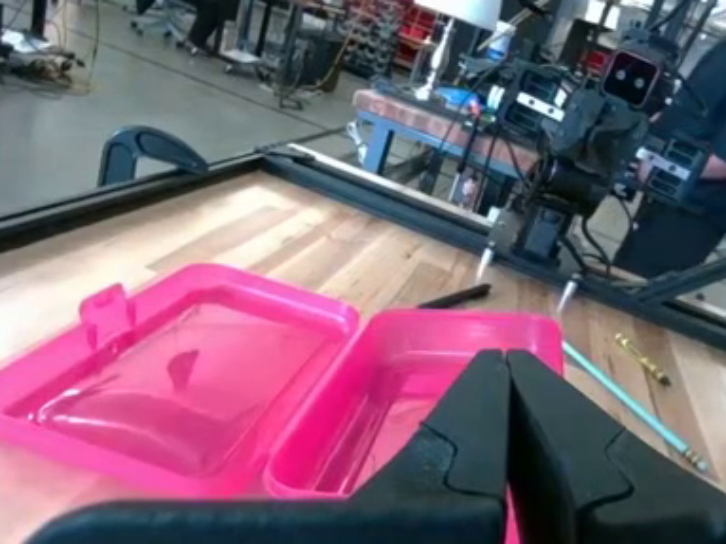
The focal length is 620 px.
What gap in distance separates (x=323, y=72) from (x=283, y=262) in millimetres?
4124

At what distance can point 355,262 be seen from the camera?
2.032 feet

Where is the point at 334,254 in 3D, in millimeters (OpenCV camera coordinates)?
(-26, -17, 626)

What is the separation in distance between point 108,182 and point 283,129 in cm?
362.9

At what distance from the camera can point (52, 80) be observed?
3767mm

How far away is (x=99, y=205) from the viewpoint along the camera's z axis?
554mm

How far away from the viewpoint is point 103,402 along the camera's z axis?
0.353 meters

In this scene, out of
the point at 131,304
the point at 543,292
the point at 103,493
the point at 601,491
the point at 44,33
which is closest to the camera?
the point at 601,491

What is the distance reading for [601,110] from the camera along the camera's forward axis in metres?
0.510

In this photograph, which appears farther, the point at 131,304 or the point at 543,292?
the point at 543,292

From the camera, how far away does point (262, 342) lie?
448 millimetres

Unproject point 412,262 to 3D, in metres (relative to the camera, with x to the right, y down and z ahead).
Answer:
(0.055, -0.010, 0.662)

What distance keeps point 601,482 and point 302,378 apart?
371 mm

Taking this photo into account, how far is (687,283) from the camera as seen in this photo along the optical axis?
676mm

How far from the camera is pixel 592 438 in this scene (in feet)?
0.224

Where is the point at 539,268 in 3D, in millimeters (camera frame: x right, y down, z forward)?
(214, -5, 722)

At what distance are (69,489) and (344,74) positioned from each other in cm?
440.3

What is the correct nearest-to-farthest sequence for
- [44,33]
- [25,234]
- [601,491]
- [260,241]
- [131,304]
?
[601,491], [131,304], [25,234], [260,241], [44,33]

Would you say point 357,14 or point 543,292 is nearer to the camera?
point 543,292

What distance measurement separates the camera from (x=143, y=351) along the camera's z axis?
1.328ft

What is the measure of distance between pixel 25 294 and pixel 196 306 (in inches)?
4.08

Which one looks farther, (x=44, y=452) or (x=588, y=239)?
(x=588, y=239)

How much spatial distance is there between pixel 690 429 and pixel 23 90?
3.865 metres
